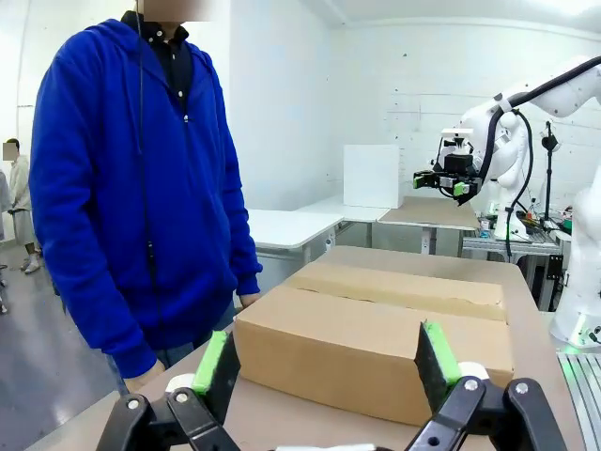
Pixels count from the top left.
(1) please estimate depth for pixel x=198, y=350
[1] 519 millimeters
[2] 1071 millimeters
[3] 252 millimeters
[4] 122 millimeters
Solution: 1
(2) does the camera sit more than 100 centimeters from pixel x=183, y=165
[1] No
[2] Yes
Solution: 1
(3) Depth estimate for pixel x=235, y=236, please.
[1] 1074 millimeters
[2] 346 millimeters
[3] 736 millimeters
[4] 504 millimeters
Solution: 3
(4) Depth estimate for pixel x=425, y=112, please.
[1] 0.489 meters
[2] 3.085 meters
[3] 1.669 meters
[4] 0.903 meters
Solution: 2
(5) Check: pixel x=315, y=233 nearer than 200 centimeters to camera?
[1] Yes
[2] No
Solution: 1
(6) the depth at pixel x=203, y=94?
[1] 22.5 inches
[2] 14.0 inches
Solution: 1
